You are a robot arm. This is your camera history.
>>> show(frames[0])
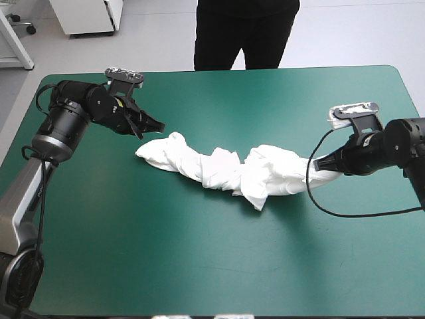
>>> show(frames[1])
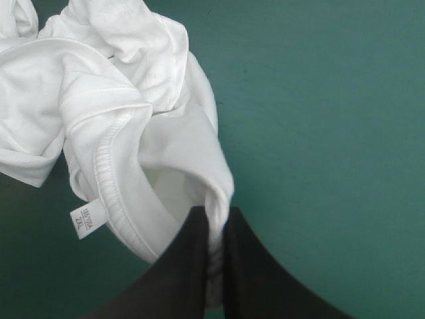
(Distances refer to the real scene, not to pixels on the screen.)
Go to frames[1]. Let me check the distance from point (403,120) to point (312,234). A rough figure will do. 13 cm
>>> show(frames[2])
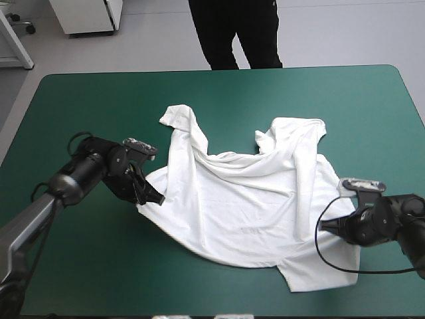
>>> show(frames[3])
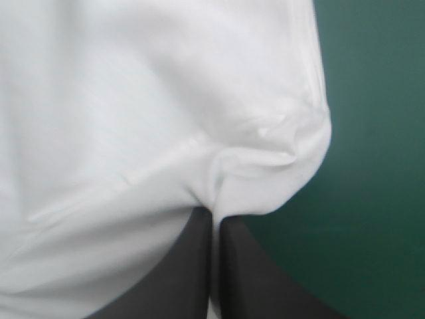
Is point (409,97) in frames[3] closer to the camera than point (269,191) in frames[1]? yes
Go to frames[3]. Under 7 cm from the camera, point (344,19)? no
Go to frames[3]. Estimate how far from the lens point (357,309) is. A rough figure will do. 17 cm
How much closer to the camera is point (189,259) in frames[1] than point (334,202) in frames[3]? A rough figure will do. 8 cm
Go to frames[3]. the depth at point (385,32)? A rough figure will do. 14 cm
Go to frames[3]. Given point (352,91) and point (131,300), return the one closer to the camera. point (131,300)
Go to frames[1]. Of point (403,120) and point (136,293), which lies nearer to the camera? point (136,293)
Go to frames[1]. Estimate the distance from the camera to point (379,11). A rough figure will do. 30 cm
